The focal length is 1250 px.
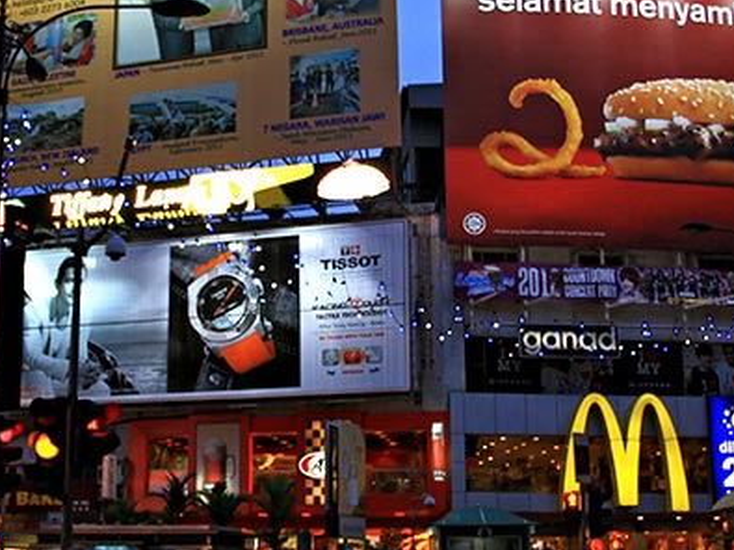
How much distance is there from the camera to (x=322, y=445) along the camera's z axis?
149 feet

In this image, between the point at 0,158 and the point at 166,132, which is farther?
the point at 166,132

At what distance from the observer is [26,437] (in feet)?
41.3

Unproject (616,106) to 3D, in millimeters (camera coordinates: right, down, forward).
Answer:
(9265, -6363, 48750)

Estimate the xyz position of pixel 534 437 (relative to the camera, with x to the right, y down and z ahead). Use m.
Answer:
(6.17, 6.10, 48.28)

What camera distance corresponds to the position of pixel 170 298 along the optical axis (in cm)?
4762

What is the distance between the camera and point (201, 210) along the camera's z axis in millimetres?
47246

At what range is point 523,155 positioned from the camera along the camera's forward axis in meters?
47.6

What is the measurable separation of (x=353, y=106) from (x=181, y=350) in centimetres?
1126

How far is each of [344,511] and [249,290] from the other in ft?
29.0

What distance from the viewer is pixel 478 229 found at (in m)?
46.7

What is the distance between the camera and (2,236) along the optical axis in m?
12.6

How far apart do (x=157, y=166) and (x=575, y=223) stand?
15.7 m

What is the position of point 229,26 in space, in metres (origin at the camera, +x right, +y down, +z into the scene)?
(-5.22, -9.41, 47.01)

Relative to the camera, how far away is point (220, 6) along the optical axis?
47.3 metres

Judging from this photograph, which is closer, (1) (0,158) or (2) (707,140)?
(1) (0,158)

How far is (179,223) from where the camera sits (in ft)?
162

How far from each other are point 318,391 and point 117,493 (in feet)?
32.0

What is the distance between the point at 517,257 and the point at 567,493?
13.6 meters

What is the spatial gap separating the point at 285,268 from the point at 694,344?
1597 centimetres
